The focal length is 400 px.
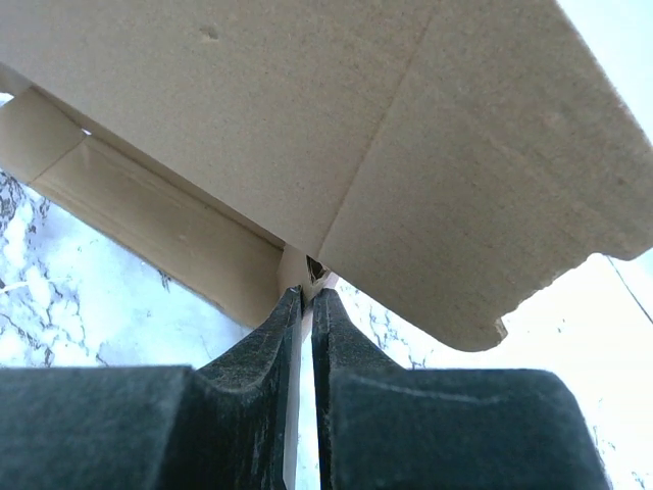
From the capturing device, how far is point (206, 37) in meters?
0.09

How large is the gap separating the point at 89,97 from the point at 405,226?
0.10 m

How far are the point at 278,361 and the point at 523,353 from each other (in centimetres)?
22.7

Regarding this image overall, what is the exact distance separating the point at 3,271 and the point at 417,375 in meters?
0.24

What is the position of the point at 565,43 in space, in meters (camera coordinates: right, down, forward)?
(0.038, -0.032, 0.063)

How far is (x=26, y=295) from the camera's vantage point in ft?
0.65

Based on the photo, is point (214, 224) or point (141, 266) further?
point (141, 266)

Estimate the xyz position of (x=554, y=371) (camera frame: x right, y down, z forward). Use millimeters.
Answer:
(146, 80, 257)

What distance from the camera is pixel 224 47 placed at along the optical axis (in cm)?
8.9

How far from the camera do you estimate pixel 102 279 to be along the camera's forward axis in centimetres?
21.1

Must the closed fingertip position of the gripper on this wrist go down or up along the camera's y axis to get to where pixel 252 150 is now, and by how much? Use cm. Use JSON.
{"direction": "up", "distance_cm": 4.3}

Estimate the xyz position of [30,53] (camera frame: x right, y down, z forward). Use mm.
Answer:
(-88, -57, 117)

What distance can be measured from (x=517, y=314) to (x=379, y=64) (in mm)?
242

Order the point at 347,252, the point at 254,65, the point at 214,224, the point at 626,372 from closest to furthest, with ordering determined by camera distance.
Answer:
the point at 254,65, the point at 347,252, the point at 214,224, the point at 626,372

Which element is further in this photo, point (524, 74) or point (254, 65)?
point (254, 65)

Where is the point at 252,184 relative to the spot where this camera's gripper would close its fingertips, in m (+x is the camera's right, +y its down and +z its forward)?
(-0.014, -0.035, -0.039)

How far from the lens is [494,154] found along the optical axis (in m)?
0.08

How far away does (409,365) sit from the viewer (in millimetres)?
232

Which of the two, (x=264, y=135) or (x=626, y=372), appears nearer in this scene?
(x=264, y=135)

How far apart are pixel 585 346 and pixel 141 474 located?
1.031 ft

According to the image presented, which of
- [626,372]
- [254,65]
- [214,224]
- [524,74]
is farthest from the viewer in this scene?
[626,372]

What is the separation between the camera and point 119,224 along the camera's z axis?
19.8cm

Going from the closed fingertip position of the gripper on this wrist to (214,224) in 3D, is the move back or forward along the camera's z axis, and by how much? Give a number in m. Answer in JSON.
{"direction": "forward", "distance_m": 0.048}

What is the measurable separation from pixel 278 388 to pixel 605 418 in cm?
27.5

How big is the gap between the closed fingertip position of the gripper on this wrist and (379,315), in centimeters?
10.4

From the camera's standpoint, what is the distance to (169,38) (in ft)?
0.31

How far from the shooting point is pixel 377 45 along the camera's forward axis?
0.07 meters
